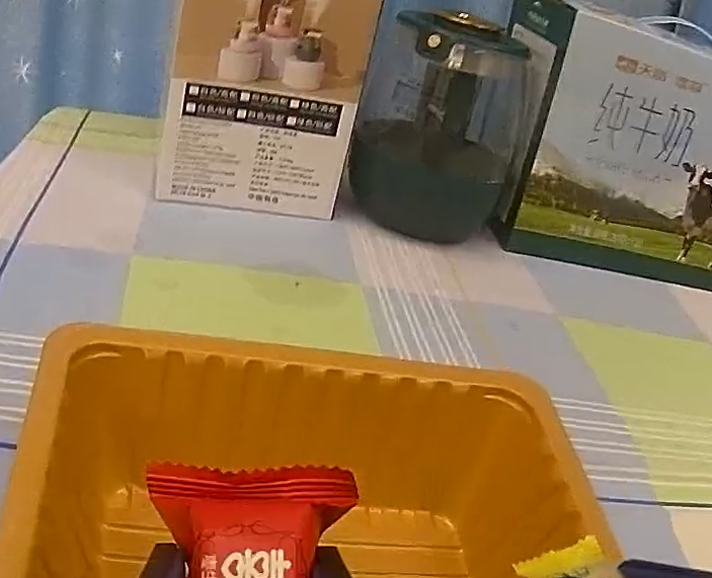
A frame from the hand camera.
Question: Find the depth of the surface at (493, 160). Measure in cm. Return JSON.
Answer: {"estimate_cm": 57.5}

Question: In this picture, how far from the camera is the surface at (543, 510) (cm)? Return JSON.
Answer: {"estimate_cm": 28.9}

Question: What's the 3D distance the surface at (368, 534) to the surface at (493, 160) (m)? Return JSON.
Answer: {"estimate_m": 0.345}

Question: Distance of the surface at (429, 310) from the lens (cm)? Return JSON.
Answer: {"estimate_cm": 49.0}

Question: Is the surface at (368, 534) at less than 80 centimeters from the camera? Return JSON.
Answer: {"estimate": true}

